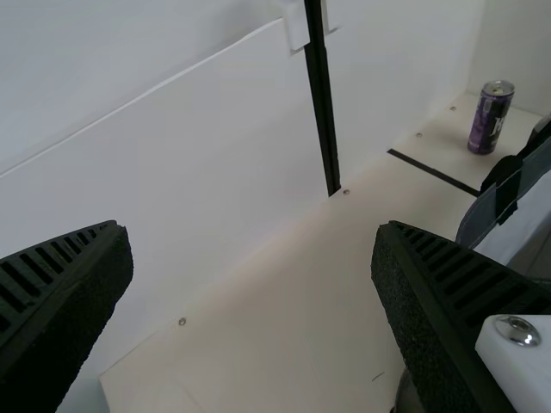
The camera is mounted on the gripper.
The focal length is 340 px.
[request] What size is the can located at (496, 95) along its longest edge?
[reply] 16.1 cm.
